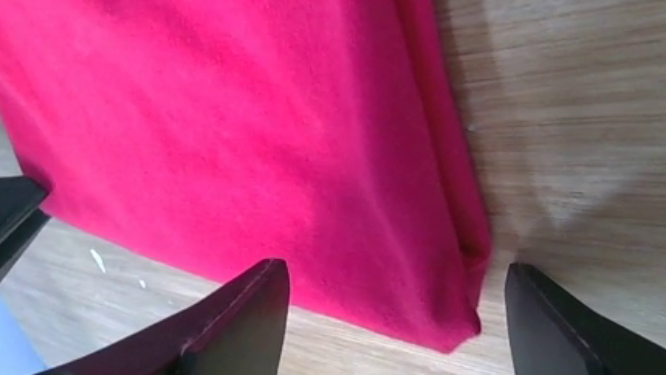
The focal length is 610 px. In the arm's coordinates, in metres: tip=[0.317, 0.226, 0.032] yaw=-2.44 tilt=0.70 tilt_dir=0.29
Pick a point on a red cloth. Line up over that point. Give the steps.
Red cloth: at (191, 14)
Spot straight below the gripper: (394, 276)
Offset right in the picture ≈ -0.069 m
Offset up in the picture ≈ 0.050 m
Picture right, in the arm's axes = (cos(yaw), sin(yaw)) = (cos(-2.44), sin(-2.44)) = (-0.764, -0.645)
Picture up, in the arm's axes = (-sin(yaw), cos(yaw)) = (0.645, -0.764)
Move = offset right * picture right + offset up * picture up = -0.069 * (-0.764, -0.645) + 0.050 * (0.645, -0.764) = (0.085, 0.006) m
Target = tip + move = (0.317, 0.226) + (0.085, 0.006) = (0.402, 0.232) m
Length of the move = sqrt(0.085^2 + 0.006^2) = 0.085 m
Lined up already (within 0.02 m)? 0.085 >= 0.02, so no
